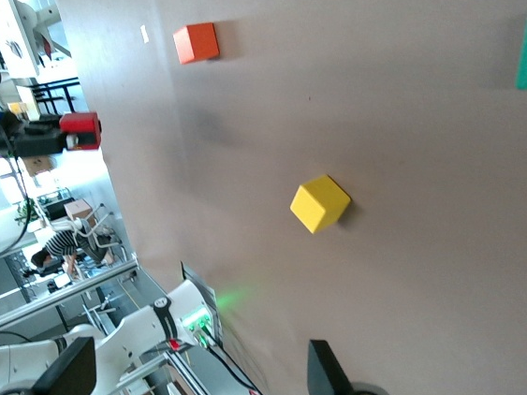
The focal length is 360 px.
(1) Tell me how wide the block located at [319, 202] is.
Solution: I'd estimate 6.5 cm.
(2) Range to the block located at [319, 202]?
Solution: Roughly 43.8 cm from the viewpoint.
